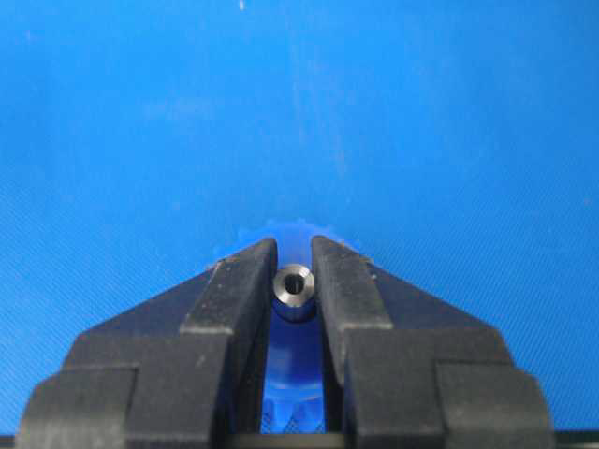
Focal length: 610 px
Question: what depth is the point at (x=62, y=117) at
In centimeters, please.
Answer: around 23.7 cm

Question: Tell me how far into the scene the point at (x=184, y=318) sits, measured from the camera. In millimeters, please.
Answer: around 91 mm

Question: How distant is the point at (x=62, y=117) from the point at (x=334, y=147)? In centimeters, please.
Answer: around 10.7 cm

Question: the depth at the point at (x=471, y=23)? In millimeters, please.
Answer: around 274 mm

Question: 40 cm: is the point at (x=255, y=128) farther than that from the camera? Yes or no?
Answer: no

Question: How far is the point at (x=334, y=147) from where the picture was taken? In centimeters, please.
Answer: around 24.0 cm

